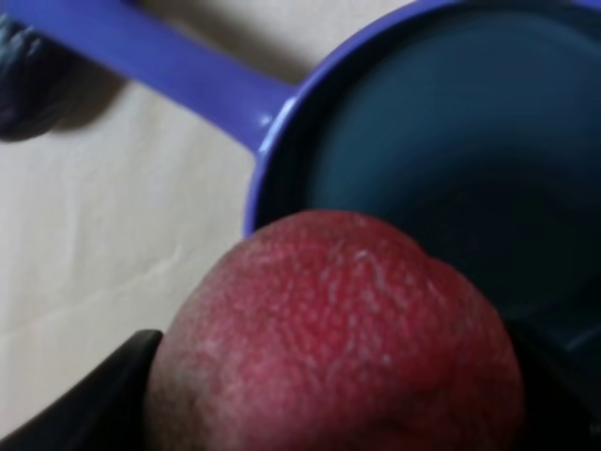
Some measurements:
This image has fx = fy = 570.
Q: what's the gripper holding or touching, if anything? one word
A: Fruit
Q: Out of the purple pan at pixel (282,122) and the spot at pixel (582,204), which is closer in?
A: The purple pan at pixel (282,122).
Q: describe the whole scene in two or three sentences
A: A wrist camera looks down at a pale, cloth-like surface with a purple pan on it, dark on the inside. A big, blurry, round red object fills the bottom of the view, with dark gripper parts on both sides of it. Part of a dark, shiny object shows at the upper left.
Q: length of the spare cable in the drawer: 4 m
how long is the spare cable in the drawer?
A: The spare cable in the drawer is 4 m long.
Q: Less than 100 mm between the lens and the spot at pixel (423,97)?
A: Nope.
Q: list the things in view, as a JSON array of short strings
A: ["purple pan with dark inside", "round red object", "dark shiny object", "pale cloth-like surface", "dark gripper parts"]
Q: How much distance lies between the spot at pixel (243,55) and the purple pan at pixel (282,122), point to point?
A: 51 mm.
